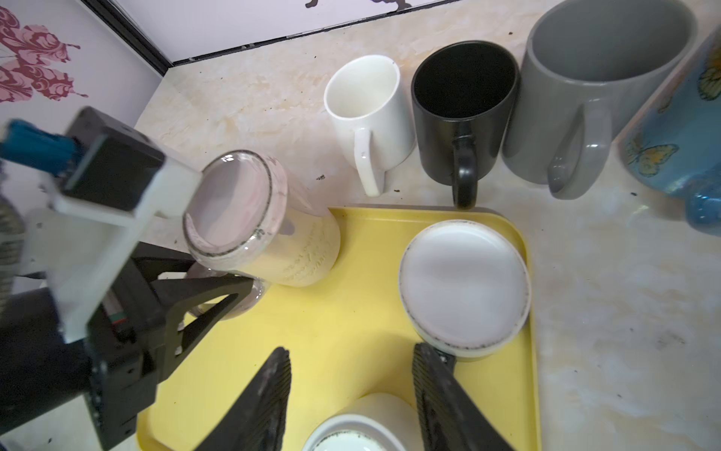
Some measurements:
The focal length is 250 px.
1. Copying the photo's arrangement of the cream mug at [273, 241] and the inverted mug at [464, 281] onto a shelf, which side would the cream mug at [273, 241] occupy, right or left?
Left
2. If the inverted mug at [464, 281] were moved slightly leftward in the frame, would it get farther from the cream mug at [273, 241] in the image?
No
